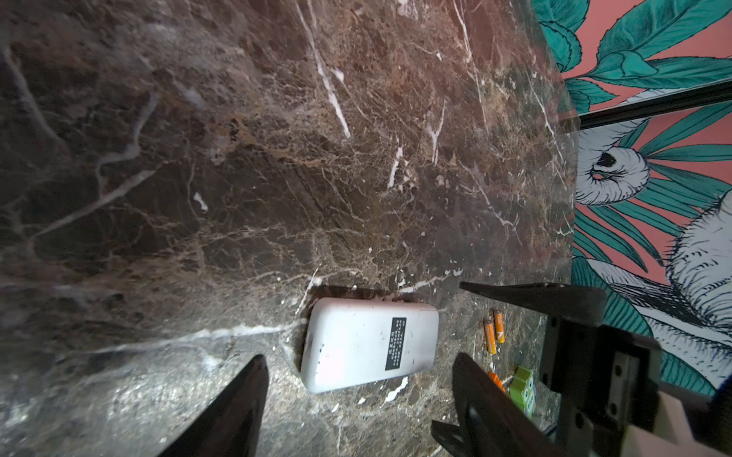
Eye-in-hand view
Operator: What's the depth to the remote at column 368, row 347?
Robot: The depth of the remote at column 368, row 347 is 18.6 centimetres.
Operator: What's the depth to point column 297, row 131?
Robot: The depth of point column 297, row 131 is 16.7 centimetres.
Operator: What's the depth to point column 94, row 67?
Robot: The depth of point column 94, row 67 is 10.8 centimetres.
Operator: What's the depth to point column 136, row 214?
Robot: The depth of point column 136, row 214 is 11.7 centimetres.
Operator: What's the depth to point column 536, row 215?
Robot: The depth of point column 536, row 215 is 47.5 centimetres.
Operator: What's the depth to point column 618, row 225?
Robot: The depth of point column 618, row 225 is 64.9 centimetres.
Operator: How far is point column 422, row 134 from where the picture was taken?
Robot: The camera is separated from point column 422, row 134 by 25.2 centimetres.
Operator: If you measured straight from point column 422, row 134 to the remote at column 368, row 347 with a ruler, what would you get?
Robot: The straight-line distance between point column 422, row 134 and the remote at column 368, row 347 is 18.7 centimetres.
